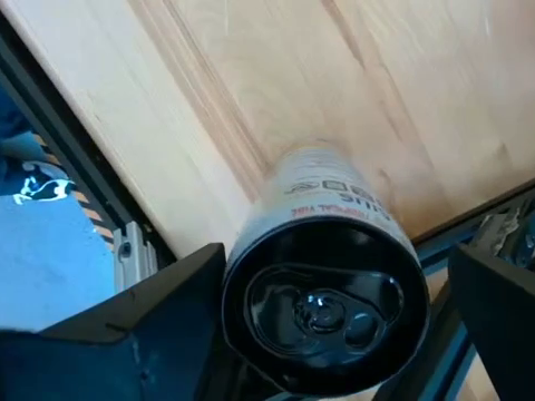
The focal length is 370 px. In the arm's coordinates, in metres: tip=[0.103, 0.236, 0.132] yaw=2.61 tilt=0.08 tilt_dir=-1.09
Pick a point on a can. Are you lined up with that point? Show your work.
Can: at (326, 315)
Spot straight below the gripper: (345, 263)
Error right in the image ≈ -0.005 m
Error up in the image ≈ -0.005 m
Image right, in the arm's axes = (cos(yaw), sin(yaw)) = (cos(2.61), sin(2.61)) = (-0.862, 0.507)
Image up, in the arm's axes = (-sin(yaw), cos(yaw)) = (-0.507, -0.862)
Move = error right · image right + error up · image up = -0.005 · (-0.862, 0.507) + (-0.005) · (-0.507, -0.862) = (0.007, 0.002) m
New position = tip + move = (0.103, 0.236) + (0.007, 0.002) = (0.110, 0.238) m
Length of the move = √(0.007² + 0.002²) = 0.007 m
Lined up (within 0.02 m)? 0.007 < 0.02, so yes
